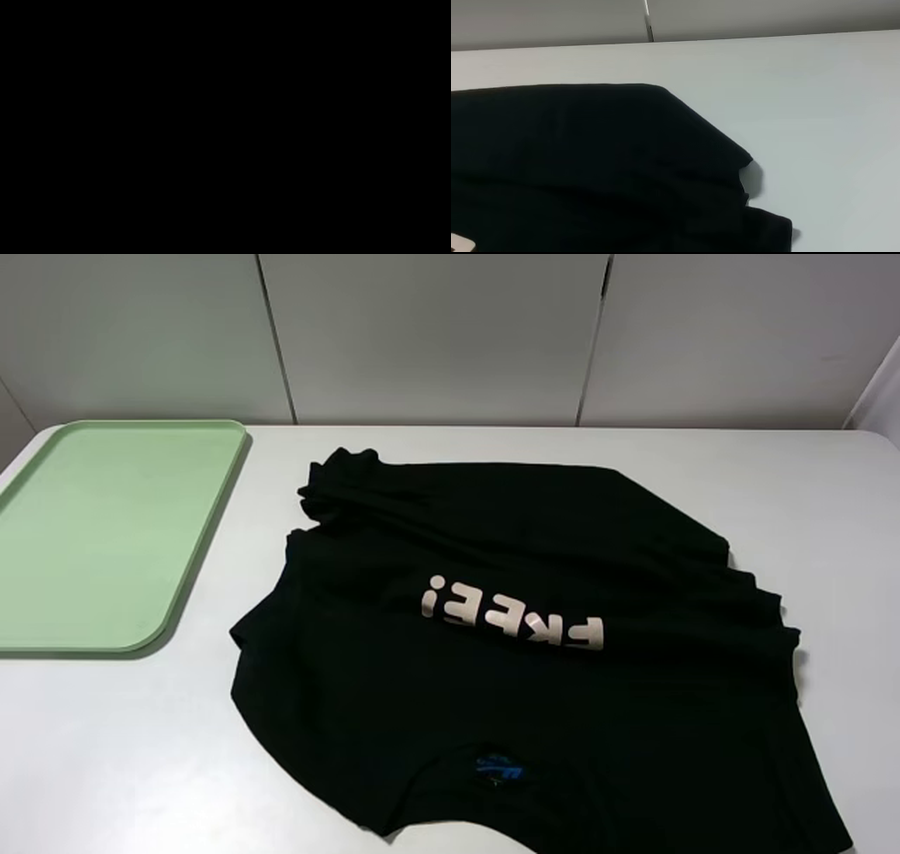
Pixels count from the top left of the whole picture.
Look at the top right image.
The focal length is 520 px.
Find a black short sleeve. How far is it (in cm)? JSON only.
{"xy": [605, 191], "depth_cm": 46.9}
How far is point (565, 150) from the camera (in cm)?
51.9
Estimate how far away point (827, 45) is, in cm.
65.7
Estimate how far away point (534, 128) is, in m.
0.55
